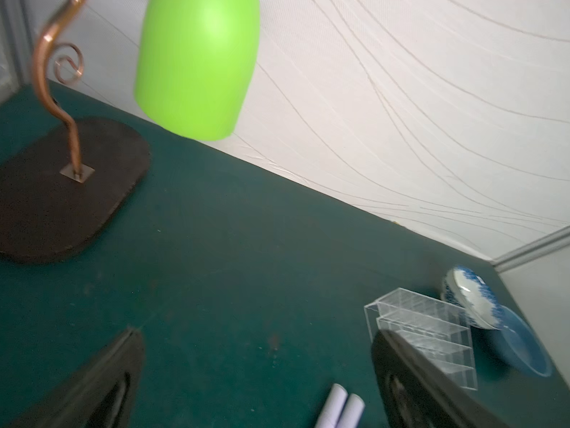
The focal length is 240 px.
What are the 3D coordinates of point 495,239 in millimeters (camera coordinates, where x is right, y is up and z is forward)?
(552, -62, 712)

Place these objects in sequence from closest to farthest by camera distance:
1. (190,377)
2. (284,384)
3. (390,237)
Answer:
(190,377)
(284,384)
(390,237)

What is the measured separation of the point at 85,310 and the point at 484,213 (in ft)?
2.583

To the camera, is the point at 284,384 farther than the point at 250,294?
No

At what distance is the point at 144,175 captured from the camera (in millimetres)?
322

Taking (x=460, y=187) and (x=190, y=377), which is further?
(x=460, y=187)

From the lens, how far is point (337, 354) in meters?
0.336

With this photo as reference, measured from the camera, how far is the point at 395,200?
1.900 ft

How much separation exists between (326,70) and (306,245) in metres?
0.253

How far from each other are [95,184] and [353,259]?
41.2cm

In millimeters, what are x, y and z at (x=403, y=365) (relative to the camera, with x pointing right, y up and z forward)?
(36, -44, 81)

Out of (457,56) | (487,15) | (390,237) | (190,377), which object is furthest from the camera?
(390,237)

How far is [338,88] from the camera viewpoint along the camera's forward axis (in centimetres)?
37.9

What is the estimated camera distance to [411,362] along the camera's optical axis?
7.9 cm

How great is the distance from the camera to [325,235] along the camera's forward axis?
0.455 meters

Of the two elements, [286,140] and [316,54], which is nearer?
[316,54]

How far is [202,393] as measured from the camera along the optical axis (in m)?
0.232

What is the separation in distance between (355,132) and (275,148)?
0.466 ft

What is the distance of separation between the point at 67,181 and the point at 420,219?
2.272ft

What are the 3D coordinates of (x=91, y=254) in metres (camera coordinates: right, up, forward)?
(-0.208, -0.041, 0.239)

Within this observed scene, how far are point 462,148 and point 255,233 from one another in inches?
16.55

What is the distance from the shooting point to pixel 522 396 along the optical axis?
492mm

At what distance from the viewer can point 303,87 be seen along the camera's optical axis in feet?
1.204
